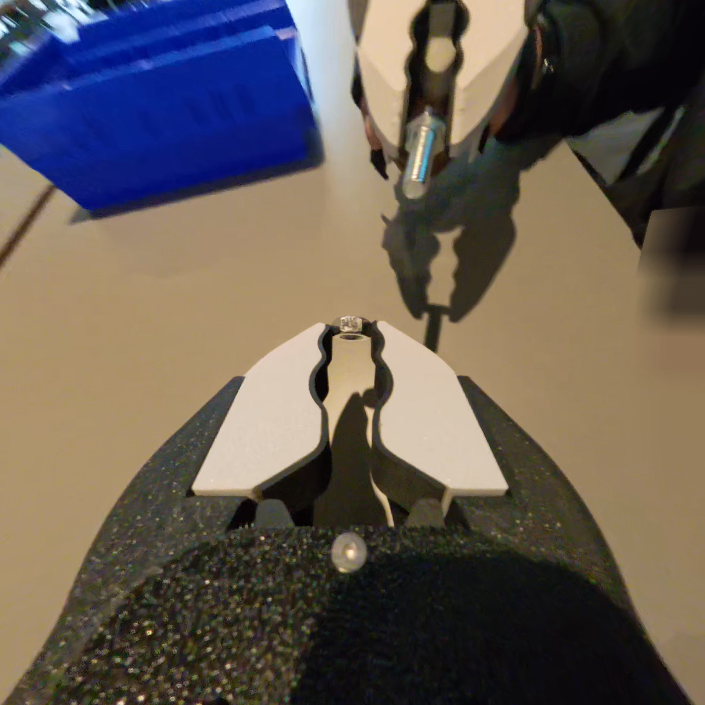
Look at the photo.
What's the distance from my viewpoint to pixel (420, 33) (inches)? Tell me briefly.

The depth is 5.5 inches.

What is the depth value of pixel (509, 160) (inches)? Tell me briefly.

Roughly 10.9 inches from the viewpoint.

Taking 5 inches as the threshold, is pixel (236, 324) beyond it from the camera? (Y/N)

Y

